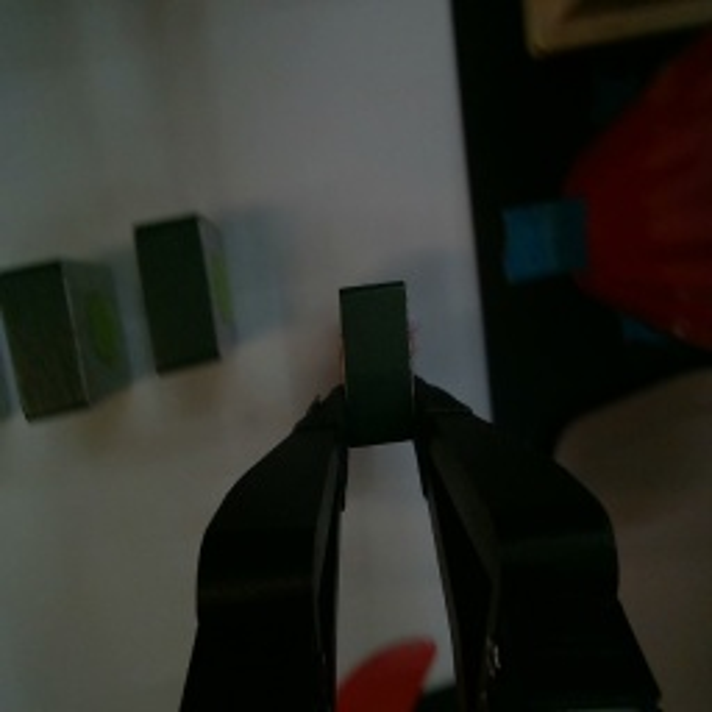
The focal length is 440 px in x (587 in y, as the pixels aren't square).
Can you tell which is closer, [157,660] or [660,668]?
[157,660]

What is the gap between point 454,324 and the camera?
0.596 ft

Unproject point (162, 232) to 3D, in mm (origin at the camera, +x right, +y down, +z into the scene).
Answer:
(-61, -29, 135)

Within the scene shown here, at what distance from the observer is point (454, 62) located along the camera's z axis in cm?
17.2

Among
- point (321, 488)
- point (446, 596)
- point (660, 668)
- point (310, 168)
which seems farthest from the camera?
point (660, 668)

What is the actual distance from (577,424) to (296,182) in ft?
0.466

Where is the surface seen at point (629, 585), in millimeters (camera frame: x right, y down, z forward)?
(129, 81, 204)

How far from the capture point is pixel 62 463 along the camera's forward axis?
0.166 m

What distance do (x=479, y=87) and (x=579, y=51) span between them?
0.148 feet

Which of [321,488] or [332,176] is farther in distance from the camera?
[332,176]

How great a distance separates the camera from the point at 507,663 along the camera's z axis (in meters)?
0.071

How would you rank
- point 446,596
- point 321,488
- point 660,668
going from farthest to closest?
point 660,668 → point 446,596 → point 321,488

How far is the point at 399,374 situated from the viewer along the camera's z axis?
0.120m

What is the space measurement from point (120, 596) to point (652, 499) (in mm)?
236

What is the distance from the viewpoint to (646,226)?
0.441 ft

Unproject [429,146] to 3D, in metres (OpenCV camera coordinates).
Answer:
(0.028, -0.063, 0.174)

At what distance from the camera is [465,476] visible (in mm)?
87

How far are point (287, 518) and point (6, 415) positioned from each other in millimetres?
146

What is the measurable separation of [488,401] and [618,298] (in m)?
0.058

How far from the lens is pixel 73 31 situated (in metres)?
0.154

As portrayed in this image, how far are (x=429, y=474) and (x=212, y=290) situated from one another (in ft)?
0.267

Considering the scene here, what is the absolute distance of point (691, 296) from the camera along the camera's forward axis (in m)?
0.123

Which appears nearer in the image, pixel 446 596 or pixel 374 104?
pixel 446 596
